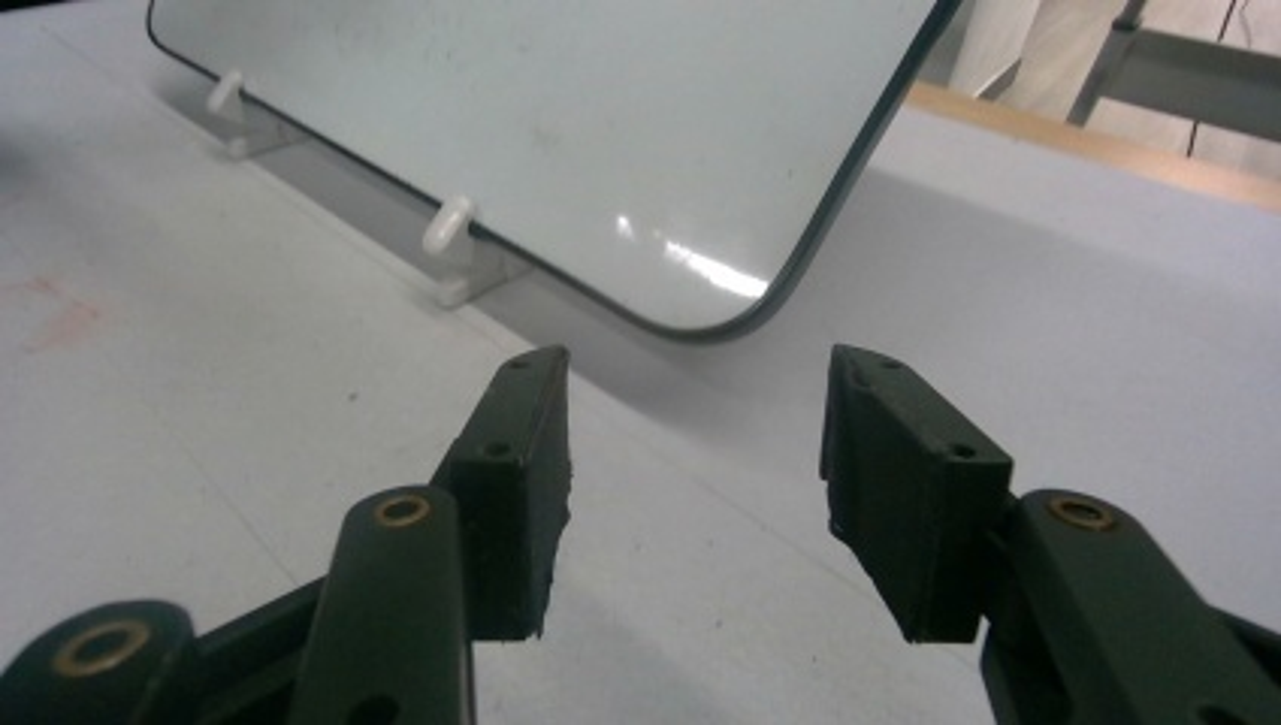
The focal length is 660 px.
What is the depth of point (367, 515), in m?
0.07
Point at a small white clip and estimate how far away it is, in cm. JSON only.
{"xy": [478, 264], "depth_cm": 24.0}
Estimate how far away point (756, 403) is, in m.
0.21
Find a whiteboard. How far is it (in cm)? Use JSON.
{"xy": [651, 131], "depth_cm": 20.6}
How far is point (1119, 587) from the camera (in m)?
0.06
